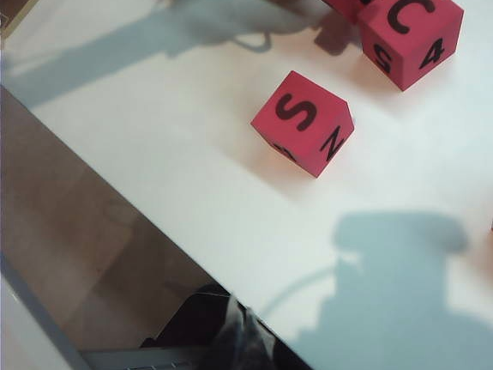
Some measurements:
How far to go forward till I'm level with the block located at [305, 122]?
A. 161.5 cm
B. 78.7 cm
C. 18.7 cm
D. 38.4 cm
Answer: C
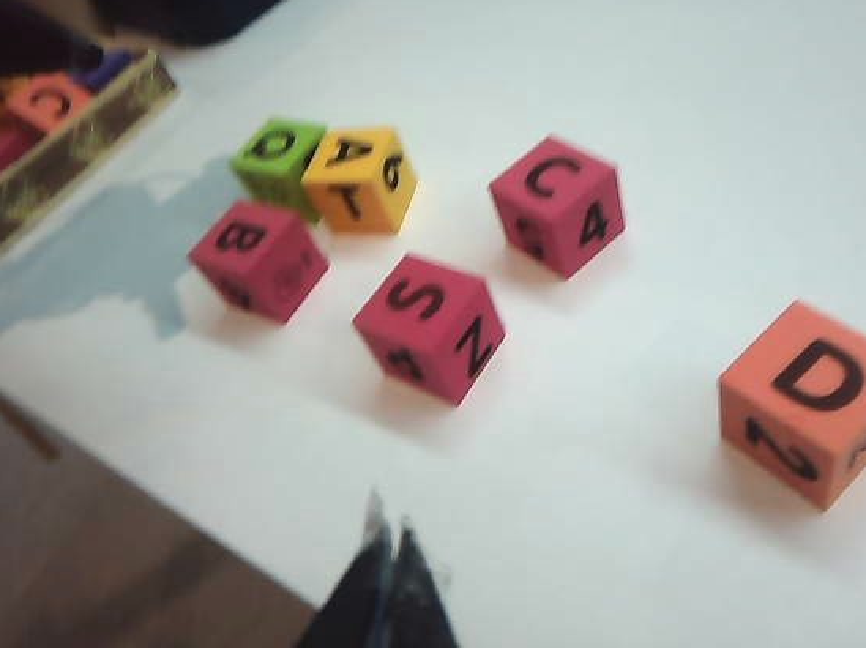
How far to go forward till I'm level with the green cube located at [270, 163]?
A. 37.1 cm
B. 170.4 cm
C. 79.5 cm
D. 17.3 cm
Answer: A
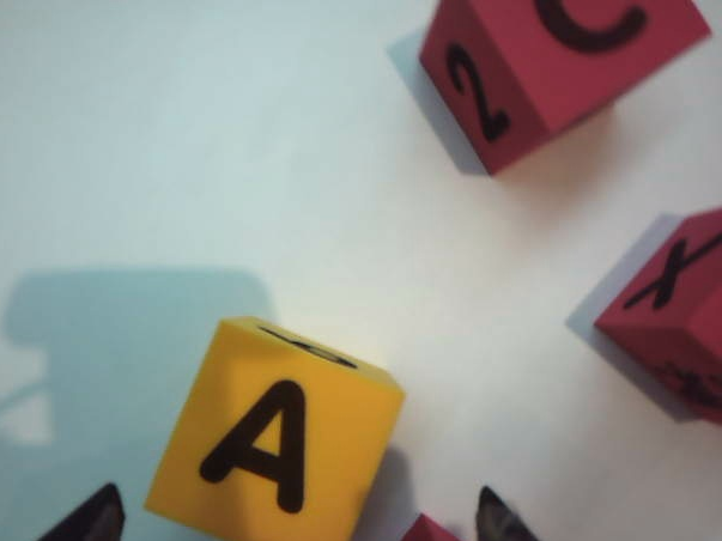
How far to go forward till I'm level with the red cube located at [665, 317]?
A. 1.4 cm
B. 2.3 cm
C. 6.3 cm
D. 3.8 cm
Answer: C
